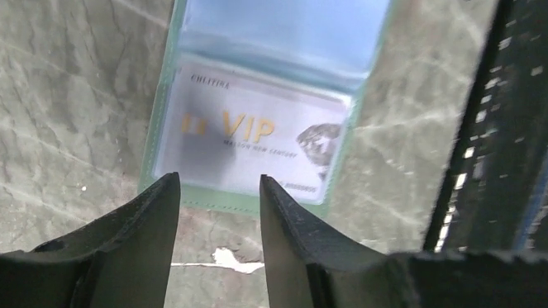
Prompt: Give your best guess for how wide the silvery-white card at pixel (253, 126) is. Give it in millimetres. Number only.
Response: 59

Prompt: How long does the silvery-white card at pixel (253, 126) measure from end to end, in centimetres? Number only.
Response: 9.1

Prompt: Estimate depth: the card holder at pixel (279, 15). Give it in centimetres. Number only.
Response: 16.3

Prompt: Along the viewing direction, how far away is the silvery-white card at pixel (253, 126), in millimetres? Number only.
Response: 174

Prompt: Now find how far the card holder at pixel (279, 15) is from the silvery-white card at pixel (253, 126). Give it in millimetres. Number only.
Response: 53

